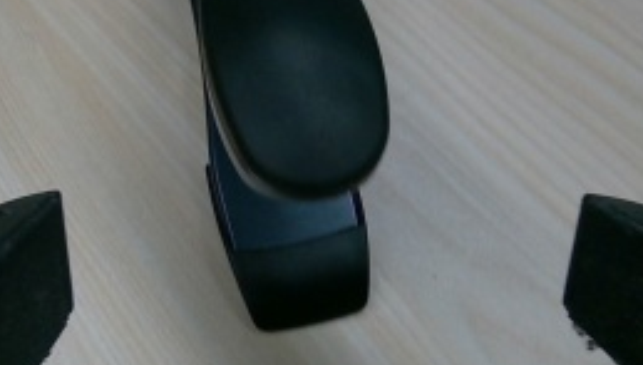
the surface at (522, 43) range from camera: 23 centimetres.
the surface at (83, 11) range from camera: 22 centimetres.
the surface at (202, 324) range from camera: 18 centimetres.
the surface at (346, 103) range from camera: 11 centimetres.
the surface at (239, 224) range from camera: 17 centimetres.
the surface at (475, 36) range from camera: 23 centimetres.
